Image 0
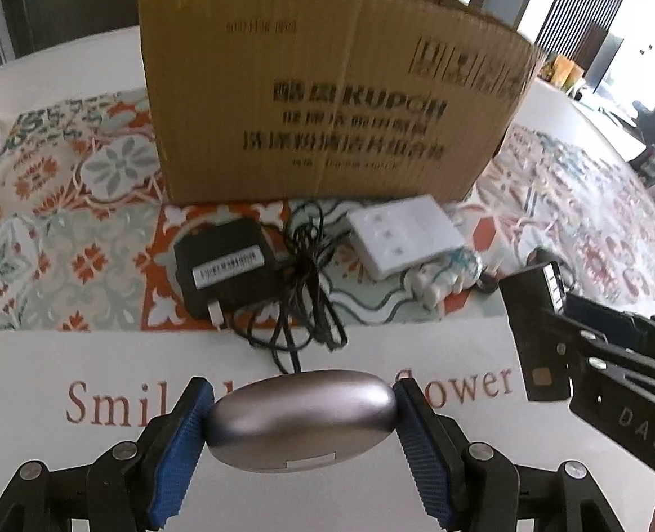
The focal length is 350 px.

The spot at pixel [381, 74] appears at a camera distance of 17 cm.
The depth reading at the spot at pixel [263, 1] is 12 cm.
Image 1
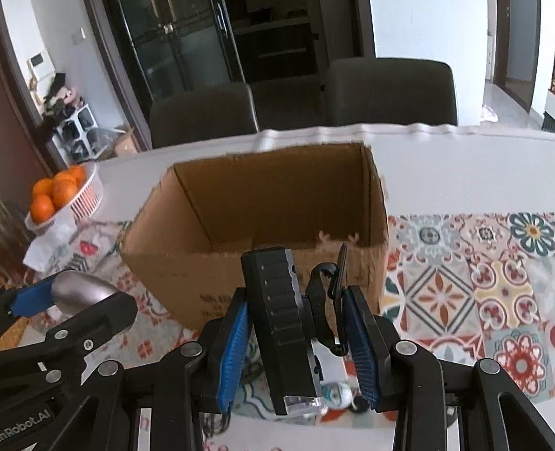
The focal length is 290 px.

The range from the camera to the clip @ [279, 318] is 10 cm.
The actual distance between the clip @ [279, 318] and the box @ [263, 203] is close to 26 cm.
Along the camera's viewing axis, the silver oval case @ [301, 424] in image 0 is 9 cm out.
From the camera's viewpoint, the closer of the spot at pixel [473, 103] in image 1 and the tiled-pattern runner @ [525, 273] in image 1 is the tiled-pattern runner @ [525, 273] in image 1.
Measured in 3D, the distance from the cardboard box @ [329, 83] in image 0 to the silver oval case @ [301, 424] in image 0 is 16 cm.
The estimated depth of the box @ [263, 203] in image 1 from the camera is 36 cm.
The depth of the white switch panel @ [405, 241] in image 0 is 22 cm.
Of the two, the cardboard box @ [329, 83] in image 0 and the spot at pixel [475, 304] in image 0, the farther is the spot at pixel [475, 304] in image 0.
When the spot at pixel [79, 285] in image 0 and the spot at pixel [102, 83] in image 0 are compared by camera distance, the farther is the spot at pixel [102, 83] in image 0.
